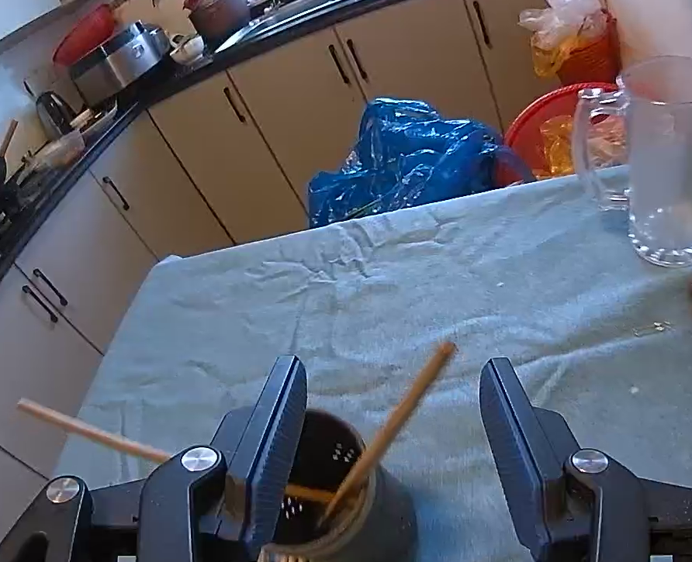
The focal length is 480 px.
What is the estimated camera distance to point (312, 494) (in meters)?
0.237

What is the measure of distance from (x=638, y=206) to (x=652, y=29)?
60.2cm

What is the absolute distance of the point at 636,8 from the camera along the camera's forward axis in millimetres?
678

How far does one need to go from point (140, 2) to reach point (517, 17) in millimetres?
1562

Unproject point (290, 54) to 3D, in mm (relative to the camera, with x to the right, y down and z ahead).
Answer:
(-173, -655, 1276)

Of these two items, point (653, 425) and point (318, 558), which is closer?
point (318, 558)

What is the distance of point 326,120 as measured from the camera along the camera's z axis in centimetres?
141.2

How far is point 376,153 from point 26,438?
3.396ft

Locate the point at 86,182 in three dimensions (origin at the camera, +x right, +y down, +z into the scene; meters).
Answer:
(-0.758, -0.268, 1.214)

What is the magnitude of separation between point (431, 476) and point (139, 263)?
130.8cm

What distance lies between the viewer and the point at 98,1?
166.5 centimetres

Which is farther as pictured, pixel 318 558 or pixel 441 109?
pixel 441 109

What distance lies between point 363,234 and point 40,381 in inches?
38.01

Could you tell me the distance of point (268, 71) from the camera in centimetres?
132.3

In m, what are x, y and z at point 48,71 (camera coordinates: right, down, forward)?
(-1.295, -0.848, 1.597)

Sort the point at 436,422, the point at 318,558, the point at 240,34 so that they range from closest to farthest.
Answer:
the point at 318,558
the point at 436,422
the point at 240,34

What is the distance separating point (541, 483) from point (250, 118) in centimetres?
152.1

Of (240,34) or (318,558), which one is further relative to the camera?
(240,34)

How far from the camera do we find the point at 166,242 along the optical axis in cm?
152.2

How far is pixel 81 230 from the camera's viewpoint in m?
1.186

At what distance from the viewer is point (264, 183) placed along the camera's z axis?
5.360 feet

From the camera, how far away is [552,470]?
7.8 centimetres

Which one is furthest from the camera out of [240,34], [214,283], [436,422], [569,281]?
[240,34]
